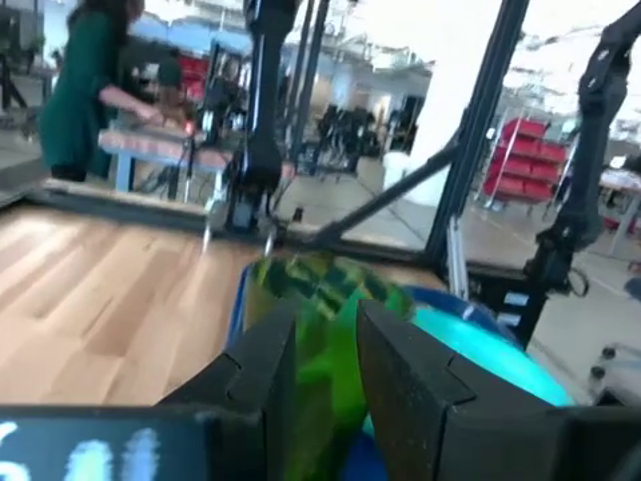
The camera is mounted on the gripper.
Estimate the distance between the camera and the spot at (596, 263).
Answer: 525.0cm
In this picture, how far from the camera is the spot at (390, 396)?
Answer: 8.0cm
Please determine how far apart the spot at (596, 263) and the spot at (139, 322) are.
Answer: 589.6cm
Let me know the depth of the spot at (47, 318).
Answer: 41.4cm
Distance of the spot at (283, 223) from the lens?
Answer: 80.8cm
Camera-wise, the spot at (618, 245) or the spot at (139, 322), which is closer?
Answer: the spot at (139, 322)
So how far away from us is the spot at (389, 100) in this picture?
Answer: 461.5cm
